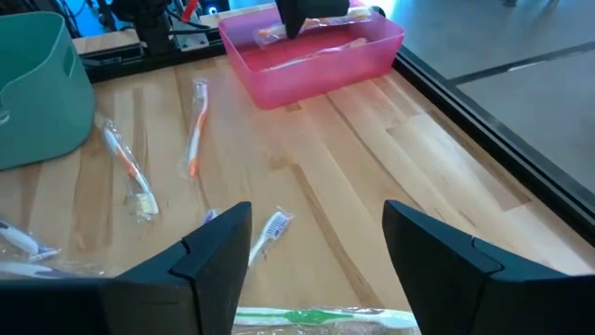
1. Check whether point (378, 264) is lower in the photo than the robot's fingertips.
Yes.
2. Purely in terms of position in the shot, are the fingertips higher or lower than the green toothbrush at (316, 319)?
Higher.
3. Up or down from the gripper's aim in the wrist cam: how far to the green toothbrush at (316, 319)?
15.9 centimetres down.
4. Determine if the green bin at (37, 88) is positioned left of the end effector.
Yes.
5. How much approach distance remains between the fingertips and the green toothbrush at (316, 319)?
10.0 centimetres.
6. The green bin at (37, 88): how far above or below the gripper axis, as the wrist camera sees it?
1.9 centimetres up.
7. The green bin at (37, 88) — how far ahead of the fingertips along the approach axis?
23.7 centimetres.
